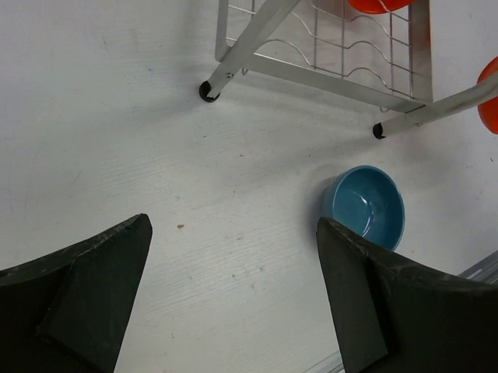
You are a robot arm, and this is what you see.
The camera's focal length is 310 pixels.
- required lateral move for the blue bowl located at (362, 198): right
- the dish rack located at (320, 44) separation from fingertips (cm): 36
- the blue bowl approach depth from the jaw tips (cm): 17
